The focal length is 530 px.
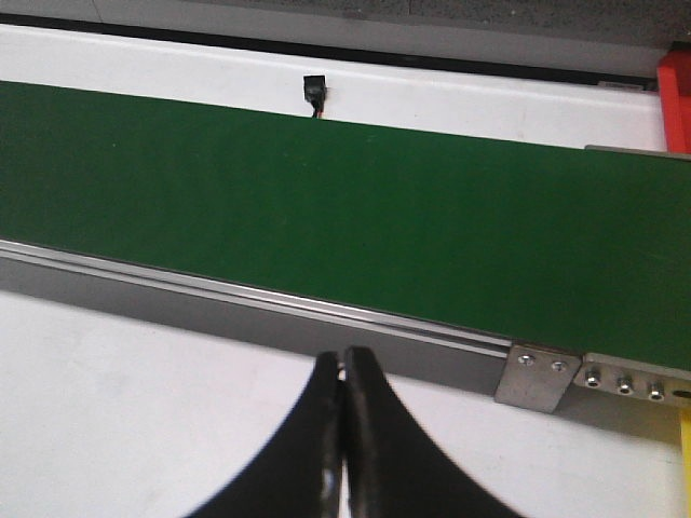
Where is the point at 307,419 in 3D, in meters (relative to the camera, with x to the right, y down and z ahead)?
(-0.005, 0.027, 0.084)

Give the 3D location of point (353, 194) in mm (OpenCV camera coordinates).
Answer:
(7, -33, 336)

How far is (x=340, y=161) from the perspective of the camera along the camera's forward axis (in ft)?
1.16

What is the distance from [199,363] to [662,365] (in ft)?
0.86

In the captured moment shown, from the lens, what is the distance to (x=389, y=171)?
1.134ft

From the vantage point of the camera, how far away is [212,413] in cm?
32.8

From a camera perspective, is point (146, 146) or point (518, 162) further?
point (146, 146)

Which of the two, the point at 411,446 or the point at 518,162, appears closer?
the point at 411,446

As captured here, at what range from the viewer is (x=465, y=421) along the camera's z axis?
0.31m

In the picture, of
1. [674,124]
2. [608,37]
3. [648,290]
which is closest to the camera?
[648,290]

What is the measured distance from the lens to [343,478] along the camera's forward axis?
0.21 metres

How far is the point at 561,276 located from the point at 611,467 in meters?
0.11

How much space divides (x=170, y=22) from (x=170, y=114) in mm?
246

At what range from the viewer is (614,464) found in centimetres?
29.2

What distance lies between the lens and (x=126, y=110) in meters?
0.41

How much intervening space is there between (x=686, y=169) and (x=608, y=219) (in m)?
0.07

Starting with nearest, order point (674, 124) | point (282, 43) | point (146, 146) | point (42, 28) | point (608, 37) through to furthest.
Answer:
point (146, 146) → point (674, 124) → point (608, 37) → point (282, 43) → point (42, 28)

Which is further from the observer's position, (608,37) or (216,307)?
(608,37)

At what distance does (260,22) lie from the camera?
552mm

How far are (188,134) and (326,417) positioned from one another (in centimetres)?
33.5

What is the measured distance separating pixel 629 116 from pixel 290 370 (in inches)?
14.20

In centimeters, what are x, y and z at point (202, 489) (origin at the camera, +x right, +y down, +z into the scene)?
(-7.9, 13.7, 30.2)

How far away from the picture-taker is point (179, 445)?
0.32m
